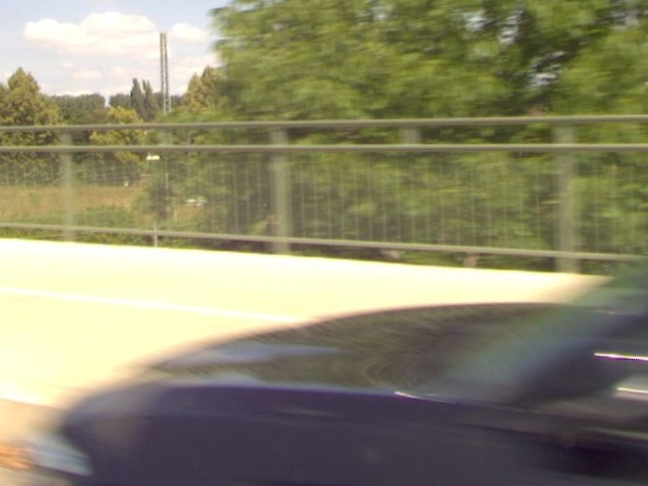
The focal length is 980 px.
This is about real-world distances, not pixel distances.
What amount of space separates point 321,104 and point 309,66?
86cm

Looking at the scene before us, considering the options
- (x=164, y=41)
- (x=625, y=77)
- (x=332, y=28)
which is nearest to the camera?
(x=625, y=77)

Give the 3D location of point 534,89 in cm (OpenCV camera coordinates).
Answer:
(294, -210, 1410)

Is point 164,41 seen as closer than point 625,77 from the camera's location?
No

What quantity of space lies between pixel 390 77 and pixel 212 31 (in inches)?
79.2

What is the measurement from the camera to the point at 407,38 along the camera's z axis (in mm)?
11112

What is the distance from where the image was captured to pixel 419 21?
11.0 m

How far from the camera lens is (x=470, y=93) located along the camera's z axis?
1059 cm

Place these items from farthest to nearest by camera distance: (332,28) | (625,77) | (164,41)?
(164,41)
(332,28)
(625,77)

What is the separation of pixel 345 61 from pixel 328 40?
121 centimetres

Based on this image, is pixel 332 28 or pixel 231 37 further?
pixel 332 28

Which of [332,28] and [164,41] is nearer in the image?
[332,28]

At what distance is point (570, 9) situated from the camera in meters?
10.6

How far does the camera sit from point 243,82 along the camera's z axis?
31.5ft

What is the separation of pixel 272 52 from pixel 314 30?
2.42 ft

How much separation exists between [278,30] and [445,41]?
2.11m

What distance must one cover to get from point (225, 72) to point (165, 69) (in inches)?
2673

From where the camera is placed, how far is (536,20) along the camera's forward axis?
1062 centimetres

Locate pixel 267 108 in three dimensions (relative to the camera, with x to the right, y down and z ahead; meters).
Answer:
(-0.56, -1.28, 9.60)

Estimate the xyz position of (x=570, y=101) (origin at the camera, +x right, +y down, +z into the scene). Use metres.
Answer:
(2.40, -1.35, 9.85)

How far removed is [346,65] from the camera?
33.0 feet

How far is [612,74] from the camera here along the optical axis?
10.0 metres

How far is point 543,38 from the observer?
11140 mm
